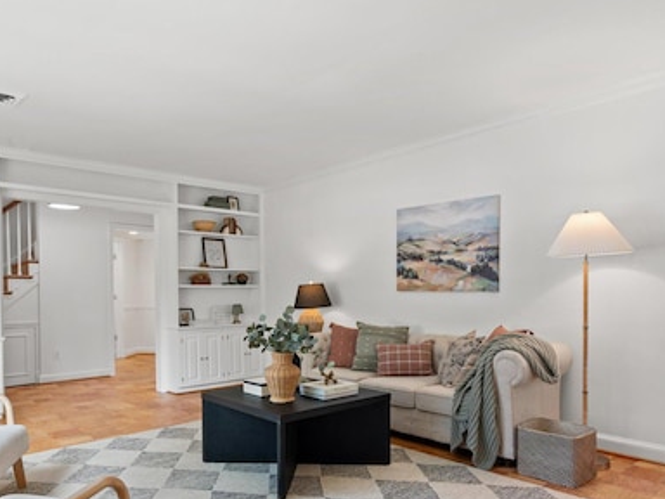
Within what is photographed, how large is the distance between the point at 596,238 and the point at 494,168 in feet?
4.24

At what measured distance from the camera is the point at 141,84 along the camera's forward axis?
357 cm

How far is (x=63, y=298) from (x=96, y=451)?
4052 millimetres

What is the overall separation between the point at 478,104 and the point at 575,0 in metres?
1.42

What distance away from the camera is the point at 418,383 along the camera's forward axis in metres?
4.01

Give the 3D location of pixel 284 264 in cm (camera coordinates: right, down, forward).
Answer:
(-59, 20, 662)

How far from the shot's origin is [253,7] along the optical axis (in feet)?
8.78

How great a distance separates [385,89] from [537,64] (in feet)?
3.14

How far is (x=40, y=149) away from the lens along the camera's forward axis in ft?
16.7

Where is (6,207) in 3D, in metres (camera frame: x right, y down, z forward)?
(-4.13, -0.52, 6.84)

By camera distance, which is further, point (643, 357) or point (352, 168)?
point (352, 168)

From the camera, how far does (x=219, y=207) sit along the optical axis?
6.61 metres

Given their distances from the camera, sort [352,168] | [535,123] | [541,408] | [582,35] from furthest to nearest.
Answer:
1. [352,168]
2. [535,123]
3. [541,408]
4. [582,35]

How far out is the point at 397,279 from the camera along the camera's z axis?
521 centimetres

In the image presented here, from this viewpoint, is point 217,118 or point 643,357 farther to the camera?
point 217,118

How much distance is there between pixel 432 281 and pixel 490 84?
1838mm

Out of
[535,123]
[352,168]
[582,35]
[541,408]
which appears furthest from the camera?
[352,168]

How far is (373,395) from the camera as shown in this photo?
133 inches

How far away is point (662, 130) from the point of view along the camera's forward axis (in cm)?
357

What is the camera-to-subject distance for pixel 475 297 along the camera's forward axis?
15.0ft

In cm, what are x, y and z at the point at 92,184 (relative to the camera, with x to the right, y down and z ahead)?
(-251, -66, 568)

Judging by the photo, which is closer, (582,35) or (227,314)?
(582,35)

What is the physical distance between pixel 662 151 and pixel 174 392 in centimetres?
508
